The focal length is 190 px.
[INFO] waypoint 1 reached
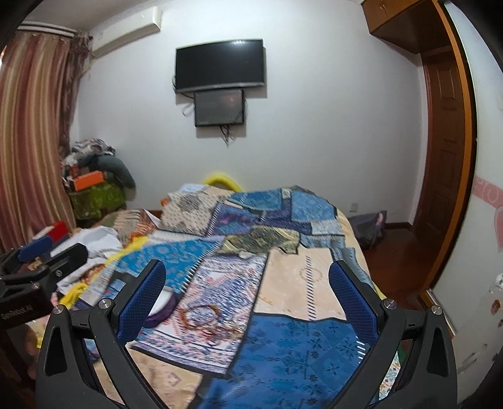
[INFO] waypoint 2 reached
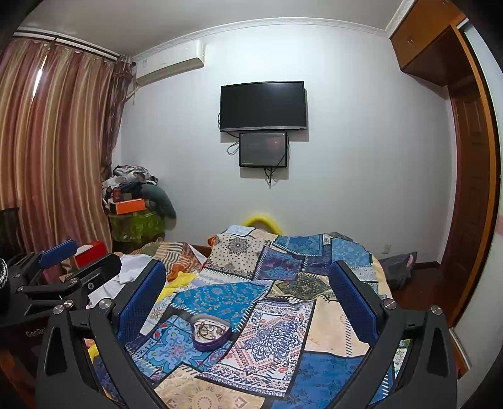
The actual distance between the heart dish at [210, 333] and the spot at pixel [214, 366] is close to 10.8 centimetres.
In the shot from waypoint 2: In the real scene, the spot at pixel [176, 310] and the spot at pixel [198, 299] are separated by 7.6 centimetres, point to point.
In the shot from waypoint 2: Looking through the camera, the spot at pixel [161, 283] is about 10.2 centimetres away.
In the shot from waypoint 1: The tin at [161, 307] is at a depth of 30.6 centimetres.
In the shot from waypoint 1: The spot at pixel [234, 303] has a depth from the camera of 30.4 centimetres.
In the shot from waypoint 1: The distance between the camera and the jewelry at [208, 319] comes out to 27.4 centimetres.
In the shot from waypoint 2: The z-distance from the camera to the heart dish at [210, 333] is 37.4 centimetres.
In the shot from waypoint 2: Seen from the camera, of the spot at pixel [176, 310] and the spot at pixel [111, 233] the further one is the spot at pixel [111, 233].
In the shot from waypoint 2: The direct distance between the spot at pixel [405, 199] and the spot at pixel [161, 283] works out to 197.5 centimetres.
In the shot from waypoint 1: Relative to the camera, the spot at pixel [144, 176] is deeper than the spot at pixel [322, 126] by 26.3 centimetres.
